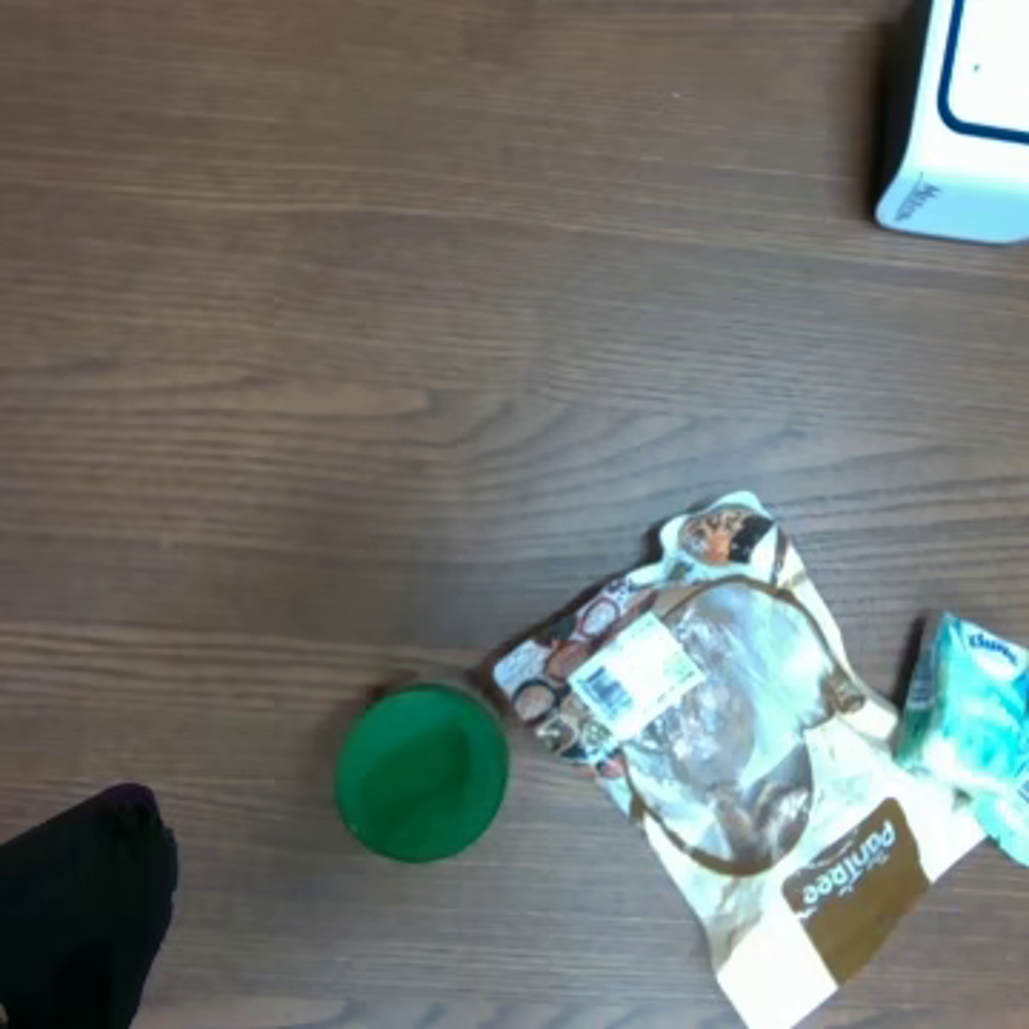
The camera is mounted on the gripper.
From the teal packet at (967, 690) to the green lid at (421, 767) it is 0.248 meters.
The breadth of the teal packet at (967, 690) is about 0.054 meters.
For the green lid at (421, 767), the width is 0.063 meters.
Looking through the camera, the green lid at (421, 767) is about 0.357 meters away.
